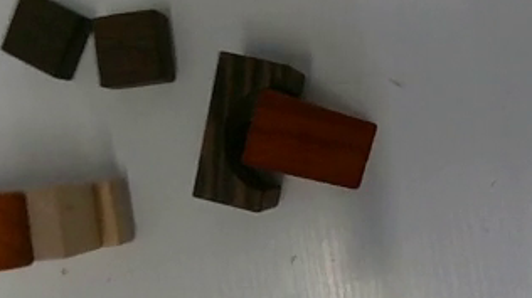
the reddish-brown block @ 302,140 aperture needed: 2.9 centimeters.
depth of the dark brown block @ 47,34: 28.7 centimeters.
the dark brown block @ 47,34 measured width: 3.2 centimeters.
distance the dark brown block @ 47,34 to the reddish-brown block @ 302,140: 12.6 centimeters.
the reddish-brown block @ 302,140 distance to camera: 26.6 centimeters.
